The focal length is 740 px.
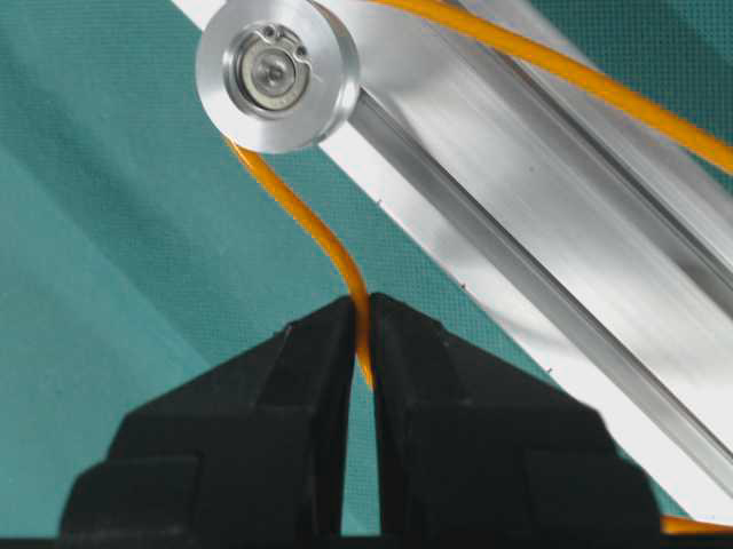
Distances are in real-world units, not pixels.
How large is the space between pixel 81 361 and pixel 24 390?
1.13 inches

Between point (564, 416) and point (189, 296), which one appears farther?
point (189, 296)

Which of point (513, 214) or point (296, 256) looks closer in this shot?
point (513, 214)

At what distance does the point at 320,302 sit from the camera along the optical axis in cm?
23.6

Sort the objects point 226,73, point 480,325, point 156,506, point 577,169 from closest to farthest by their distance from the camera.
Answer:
1. point 156,506
2. point 226,73
3. point 577,169
4. point 480,325

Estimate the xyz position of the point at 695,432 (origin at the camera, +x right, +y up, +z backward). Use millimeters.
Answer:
(85, -38, -189)

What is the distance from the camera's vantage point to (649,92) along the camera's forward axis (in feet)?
0.651

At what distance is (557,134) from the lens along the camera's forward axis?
0.185 metres

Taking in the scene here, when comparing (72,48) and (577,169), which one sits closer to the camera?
(577,169)

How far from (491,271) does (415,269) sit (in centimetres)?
3.6

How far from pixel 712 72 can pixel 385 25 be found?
0.087 meters

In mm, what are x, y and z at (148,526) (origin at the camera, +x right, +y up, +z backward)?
(-19, -21, -65)

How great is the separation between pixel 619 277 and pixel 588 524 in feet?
0.421

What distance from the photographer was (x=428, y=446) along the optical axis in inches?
3.03

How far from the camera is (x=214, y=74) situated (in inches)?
6.02

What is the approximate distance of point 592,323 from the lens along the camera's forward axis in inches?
7.57

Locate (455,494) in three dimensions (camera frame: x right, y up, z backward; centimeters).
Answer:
(0.9, -2.0, -7.1)

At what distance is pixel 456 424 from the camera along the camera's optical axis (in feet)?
0.264

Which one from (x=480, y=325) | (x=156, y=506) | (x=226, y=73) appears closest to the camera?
(x=156, y=506)

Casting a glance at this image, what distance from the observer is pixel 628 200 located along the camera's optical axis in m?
0.184

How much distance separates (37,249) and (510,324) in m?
0.165

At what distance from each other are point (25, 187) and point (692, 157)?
208 millimetres

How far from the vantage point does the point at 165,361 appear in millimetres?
255
